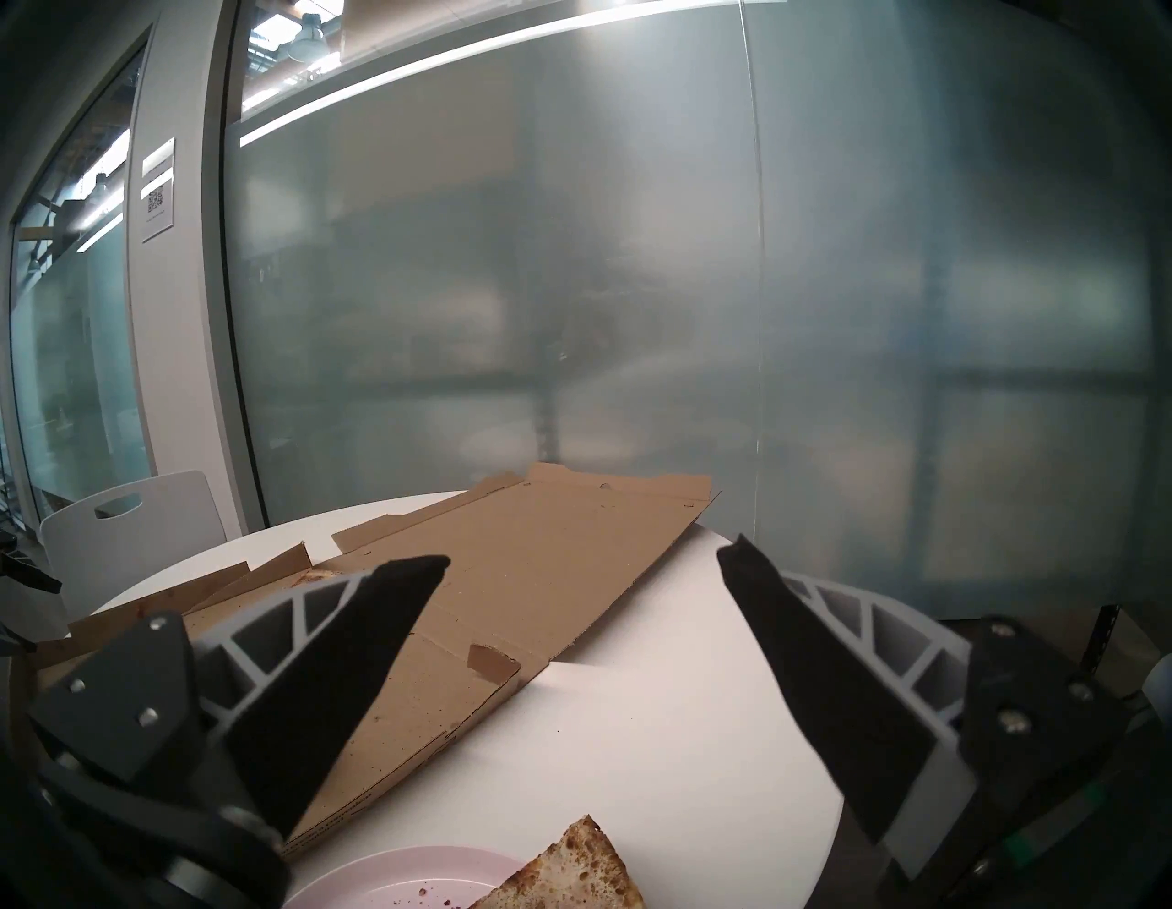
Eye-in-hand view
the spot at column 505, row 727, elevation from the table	0 millimetres
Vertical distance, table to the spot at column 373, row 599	241 millimetres
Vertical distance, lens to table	287 millimetres
